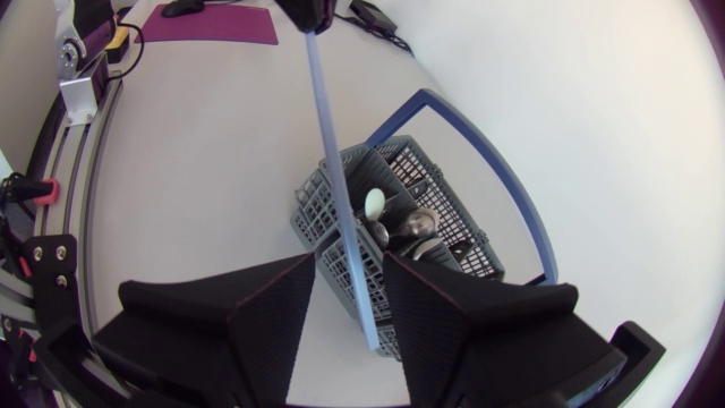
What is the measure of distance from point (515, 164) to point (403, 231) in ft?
1.900

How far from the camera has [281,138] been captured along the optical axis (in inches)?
14.83

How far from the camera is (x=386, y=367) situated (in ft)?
0.859

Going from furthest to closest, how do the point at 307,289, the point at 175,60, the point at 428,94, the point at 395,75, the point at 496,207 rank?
the point at 395,75, the point at 496,207, the point at 175,60, the point at 428,94, the point at 307,289

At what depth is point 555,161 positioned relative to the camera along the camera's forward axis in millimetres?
528

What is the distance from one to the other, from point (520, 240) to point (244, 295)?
27.72 inches

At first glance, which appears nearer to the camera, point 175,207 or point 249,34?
point 175,207

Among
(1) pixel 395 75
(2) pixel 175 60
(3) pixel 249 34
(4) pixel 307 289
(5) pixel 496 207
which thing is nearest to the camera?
(4) pixel 307 289

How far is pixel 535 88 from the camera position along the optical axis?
545 mm

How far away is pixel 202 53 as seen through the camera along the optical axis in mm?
395

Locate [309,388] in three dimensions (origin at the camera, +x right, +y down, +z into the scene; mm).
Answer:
(-45, 211, 214)

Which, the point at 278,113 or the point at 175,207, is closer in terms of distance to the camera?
the point at 175,207

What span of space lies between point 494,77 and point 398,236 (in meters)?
0.677

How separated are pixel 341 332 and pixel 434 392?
253mm

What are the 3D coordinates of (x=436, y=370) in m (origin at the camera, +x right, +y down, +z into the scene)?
(0.019, 0.040, 0.045)

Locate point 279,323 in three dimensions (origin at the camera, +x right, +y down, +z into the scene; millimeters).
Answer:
(-21, 38, 65)

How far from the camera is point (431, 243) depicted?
22.8 centimetres

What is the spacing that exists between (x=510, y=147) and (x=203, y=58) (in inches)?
31.53

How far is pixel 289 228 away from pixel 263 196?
5.3cm

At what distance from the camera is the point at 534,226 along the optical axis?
0.531 ft

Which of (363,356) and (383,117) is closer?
(363,356)

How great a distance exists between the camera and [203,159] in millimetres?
297

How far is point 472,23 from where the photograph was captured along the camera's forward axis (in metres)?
0.659
